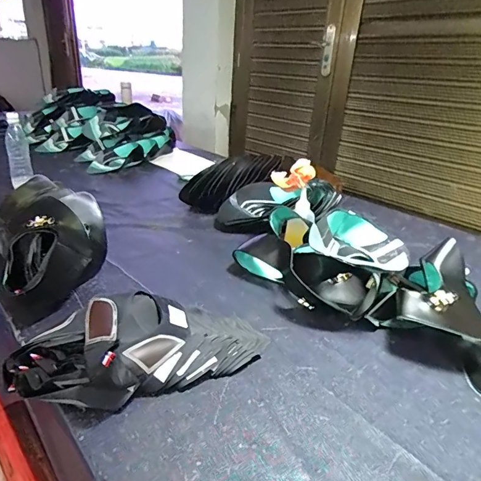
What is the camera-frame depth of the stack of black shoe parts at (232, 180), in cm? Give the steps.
Opposite edges: (192, 210), (281, 156)
Physical size across the view ≈ 28.9 cm
Size in the image = √((281 − 192)² + (210 − 156)²) = 104 px
Focal length ≈ 400 px
Distance = focal length × physical size ÷ size in the image = 400 × 28.9 ÷ 104 = 111.2 cm
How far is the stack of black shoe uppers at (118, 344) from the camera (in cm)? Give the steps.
Opposite edges: (6, 388), (232, 318)
Physical size across the view ≈ 34.0 cm
Size in the image = √((232 − 6)² + (388 − 318)²) = 237 px
Distance = focal length × physical size ÷ size in the image = 400 × 34.0 ÷ 237 = 57.4 cm
